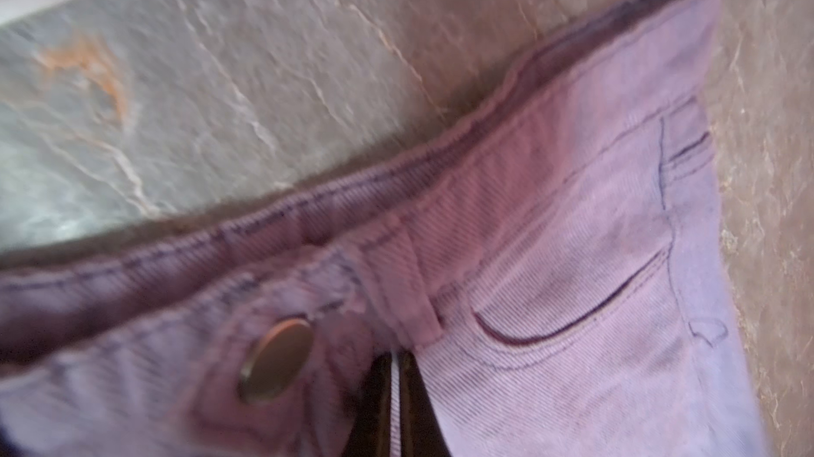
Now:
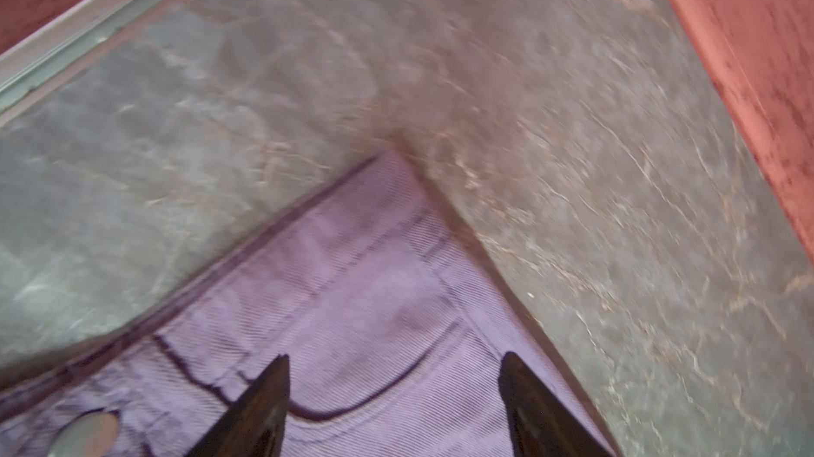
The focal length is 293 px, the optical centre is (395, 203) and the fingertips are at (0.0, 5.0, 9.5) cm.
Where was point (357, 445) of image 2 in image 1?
[543, 378]
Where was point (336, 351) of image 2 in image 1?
[541, 266]
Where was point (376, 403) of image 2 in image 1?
[572, 332]
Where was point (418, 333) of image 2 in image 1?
[631, 257]
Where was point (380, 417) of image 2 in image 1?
[570, 349]
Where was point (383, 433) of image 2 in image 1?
[566, 368]
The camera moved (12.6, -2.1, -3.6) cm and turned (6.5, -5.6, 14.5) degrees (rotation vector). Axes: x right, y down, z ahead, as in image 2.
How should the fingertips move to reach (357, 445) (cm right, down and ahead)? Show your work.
In image 1: (543, 378)
Lens distortion: small
Without the rotation = (543, 378) rotated by (-6.5, 5.6, -14.5) degrees = (644, 386)
Disparity in x = 644 − 357 = 287 px
Pixels from centre = 644 − 395 = 249 px
Depth = (focal length × move right − pixels from centre × move ahead) / disparity = (293 × 12.6 − 249 × (-3.6)) / 287 = (3691.8 − (-896.4)) / 287 = 4588.2 / 287 = 16.0 cm
Right of the camera ≈ -2.1 cm
Down from the camera ≈ 12.4 cm
From the fingertips = (right, down, depth) − fingertips = (-2.1, 12.4, 16.0) − (0.0, 5.0, 9.5) = (-2.1, 7.4, 6.5) cm
Would closing now pinch that exact spot? no
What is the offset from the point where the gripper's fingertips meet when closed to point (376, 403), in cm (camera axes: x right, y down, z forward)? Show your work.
In image 1: (572, 332)
Lens distortion: small
Without the rotation = (572, 332) rotated by (-6.5, 5.6, -14.5) degrees = (660, 325)
Disparity in x = 660 − 376 = 284 px
Pixels from centre = 660 − 395 = 265 px
Depth = (focal length × move right − pixels from centre × move ahead) / disparity = (293 × 12.6 − 265 × (-3.6)) / 284 = (3691.8 − (-954)) / 284 = 4645.8 / 284 = 16.4 cm
Right of the camera ≈ -1.1 cm
Down from the camera ≈ 10.6 cm
From the fingertips = (right, down, depth) − fingertips = (-1.1, 10.6, 16.4) − (0.0, 5.0, 9.5) = (-1.1, 5.6, 6.9) cm
Would closing now pinch that exact spot? no
